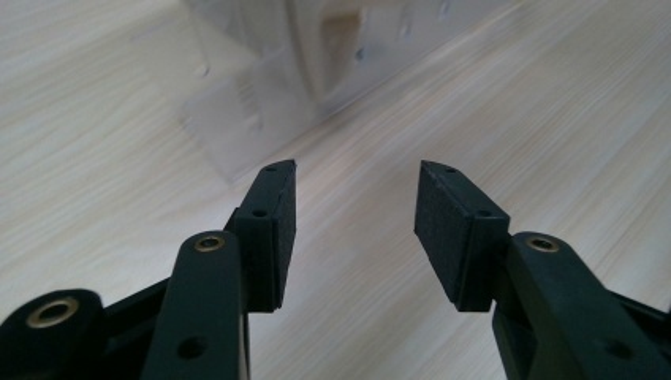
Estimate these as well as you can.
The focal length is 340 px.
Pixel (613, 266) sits 17.6 cm from the camera.
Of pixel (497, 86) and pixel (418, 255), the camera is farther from pixel (497, 86).
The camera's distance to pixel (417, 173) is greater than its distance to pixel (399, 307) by 3.9 cm.
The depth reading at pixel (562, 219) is 19.1 cm.
